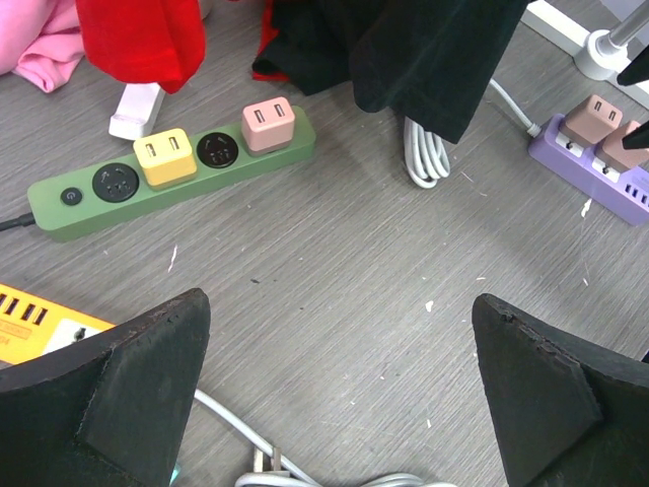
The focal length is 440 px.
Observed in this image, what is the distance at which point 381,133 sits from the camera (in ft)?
1.54

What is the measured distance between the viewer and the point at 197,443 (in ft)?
1.16

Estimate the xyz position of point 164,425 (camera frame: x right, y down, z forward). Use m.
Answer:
(-0.041, 0.047, 0.114)

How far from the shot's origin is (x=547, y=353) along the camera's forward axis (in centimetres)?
9.0

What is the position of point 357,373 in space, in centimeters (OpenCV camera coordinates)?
(3.0, 11.6, 38.9)

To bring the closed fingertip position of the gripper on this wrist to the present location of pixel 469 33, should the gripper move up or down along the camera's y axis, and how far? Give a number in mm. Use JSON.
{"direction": "up", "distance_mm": 139}

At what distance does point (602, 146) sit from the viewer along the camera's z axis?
0.46 meters

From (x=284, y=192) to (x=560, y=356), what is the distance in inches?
14.30

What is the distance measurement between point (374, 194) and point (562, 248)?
0.710 ft

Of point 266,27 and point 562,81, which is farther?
point 562,81

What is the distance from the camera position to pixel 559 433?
85 mm

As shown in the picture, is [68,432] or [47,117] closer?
[68,432]

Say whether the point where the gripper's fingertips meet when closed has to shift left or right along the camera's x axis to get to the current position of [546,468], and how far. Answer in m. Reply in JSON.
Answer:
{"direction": "right", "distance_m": 0.043}

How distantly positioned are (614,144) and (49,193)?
0.54 metres

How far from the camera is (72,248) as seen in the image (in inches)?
15.09

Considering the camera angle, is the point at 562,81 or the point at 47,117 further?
the point at 562,81

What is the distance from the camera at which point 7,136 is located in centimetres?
40.2

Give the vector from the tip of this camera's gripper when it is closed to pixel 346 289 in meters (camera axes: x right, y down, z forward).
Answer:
(0.016, 0.024, 0.262)

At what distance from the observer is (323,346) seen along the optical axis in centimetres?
39.2

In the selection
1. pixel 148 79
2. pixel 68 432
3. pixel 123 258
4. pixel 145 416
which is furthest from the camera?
pixel 123 258

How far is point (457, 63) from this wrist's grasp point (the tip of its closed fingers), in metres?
0.19

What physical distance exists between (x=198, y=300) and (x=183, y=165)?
24.1cm

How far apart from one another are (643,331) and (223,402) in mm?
436

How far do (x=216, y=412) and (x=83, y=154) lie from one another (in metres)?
0.26

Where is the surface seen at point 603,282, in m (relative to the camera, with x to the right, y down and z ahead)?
(0.305, 0.043, 0.459)

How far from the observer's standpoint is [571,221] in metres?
0.48

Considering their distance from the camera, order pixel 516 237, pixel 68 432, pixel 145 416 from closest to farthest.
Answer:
pixel 68 432 → pixel 145 416 → pixel 516 237
